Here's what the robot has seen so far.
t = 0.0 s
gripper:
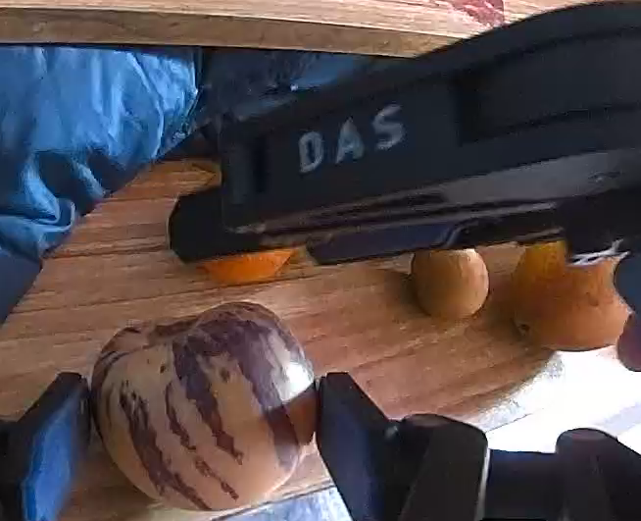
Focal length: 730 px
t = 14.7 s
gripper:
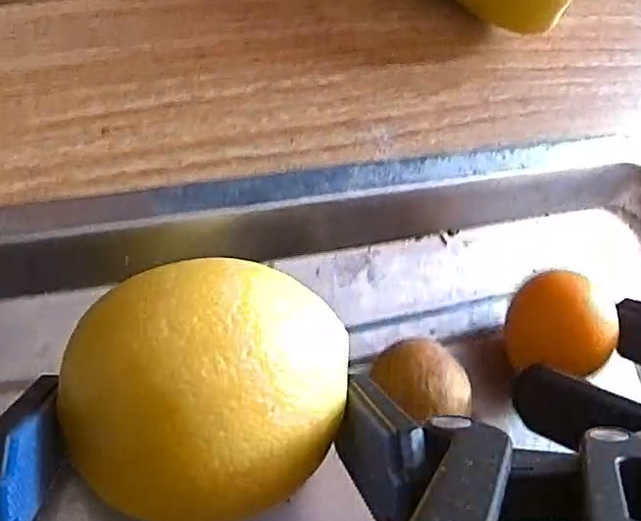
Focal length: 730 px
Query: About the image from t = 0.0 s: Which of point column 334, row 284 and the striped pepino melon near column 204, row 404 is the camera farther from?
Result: point column 334, row 284
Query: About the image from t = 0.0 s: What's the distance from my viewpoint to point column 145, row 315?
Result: Somewhere near 19.9 cm.
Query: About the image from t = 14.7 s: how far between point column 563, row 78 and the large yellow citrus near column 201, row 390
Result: That's roughly 21.2 cm.
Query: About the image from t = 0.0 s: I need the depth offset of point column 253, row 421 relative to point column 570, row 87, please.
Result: Point column 253, row 421 sits 4.9 cm further back.
